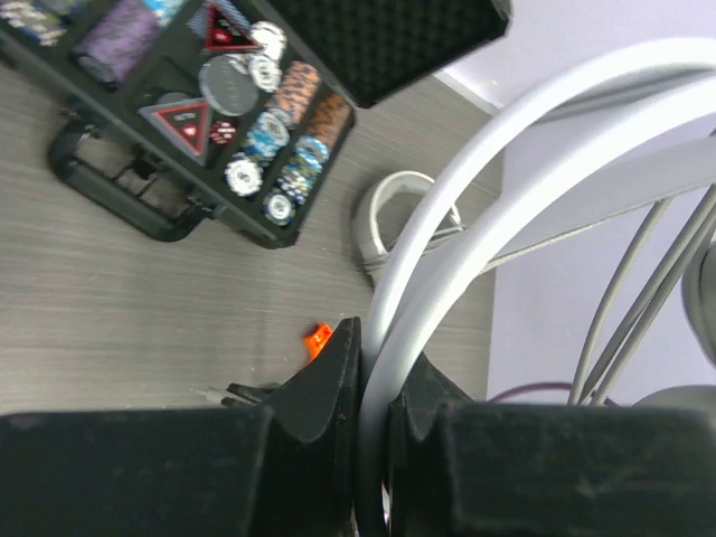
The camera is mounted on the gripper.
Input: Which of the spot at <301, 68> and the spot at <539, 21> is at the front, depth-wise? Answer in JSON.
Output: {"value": "spot at <301, 68>"}
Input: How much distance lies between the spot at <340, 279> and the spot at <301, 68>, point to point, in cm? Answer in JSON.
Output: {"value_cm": 26.7}
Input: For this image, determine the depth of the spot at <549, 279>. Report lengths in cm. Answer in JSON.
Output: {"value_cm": 86.5}
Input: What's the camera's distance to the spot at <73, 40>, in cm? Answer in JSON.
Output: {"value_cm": 40.2}
